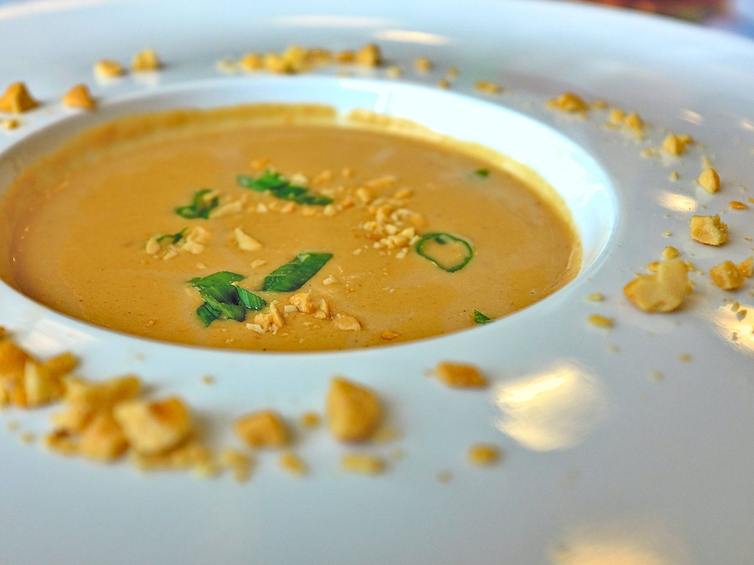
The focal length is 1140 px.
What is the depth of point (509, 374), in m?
0.155
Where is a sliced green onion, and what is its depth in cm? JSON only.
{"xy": [448, 246], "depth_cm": 20.2}
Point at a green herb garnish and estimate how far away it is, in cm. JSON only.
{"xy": [281, 188], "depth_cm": 22.0}
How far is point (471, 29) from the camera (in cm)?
25.1
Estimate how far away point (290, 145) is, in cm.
23.8
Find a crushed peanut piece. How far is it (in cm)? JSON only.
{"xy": [153, 424], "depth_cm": 14.4}
